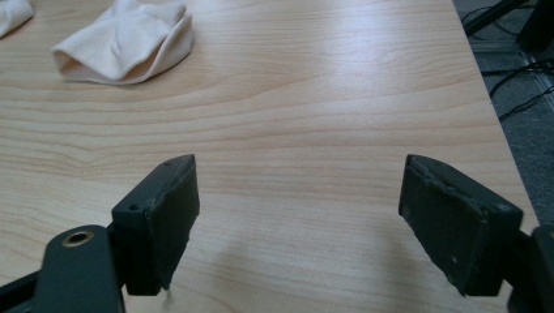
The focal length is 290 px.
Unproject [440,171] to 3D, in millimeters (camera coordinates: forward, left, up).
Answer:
(78, -45, -4)

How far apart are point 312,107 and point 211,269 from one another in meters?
0.096

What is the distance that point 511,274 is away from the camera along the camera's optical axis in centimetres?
6.1

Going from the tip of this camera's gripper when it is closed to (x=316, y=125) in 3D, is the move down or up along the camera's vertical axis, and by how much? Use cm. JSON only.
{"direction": "up", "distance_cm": 2.2}

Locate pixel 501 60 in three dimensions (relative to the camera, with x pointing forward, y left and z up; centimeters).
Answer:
(113.1, -90.2, 38.4)

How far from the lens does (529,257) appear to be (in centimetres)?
5.7

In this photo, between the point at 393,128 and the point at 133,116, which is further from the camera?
the point at 133,116

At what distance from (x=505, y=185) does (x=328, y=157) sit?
2.89 inches

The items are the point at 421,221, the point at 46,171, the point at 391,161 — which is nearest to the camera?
the point at 421,221

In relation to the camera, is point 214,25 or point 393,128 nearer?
point 393,128

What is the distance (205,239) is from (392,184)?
8.3 centimetres

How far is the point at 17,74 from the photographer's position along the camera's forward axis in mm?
214

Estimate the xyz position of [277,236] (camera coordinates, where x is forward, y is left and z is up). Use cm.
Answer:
(11.5, 0.0, -3.3)

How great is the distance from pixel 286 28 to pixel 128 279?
0.193 meters

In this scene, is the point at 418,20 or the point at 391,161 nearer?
the point at 391,161

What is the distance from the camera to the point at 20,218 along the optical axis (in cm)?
13.5

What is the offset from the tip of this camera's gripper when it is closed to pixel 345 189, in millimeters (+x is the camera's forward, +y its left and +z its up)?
(12, -21, -8)

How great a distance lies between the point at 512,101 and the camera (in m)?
1.008

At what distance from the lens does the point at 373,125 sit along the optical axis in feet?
0.473

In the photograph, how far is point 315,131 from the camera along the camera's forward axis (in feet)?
0.480

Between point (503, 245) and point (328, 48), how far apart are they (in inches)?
6.15

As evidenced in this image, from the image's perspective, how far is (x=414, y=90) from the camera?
0.511 feet

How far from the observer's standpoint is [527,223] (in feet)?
0.309

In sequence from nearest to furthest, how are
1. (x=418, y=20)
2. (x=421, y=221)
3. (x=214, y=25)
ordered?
(x=421, y=221), (x=418, y=20), (x=214, y=25)

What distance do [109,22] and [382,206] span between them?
22.1 centimetres

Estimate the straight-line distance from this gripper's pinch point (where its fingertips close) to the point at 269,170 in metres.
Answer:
0.026

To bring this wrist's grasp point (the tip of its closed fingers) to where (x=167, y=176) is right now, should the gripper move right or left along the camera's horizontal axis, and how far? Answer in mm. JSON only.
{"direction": "left", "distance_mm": 39}
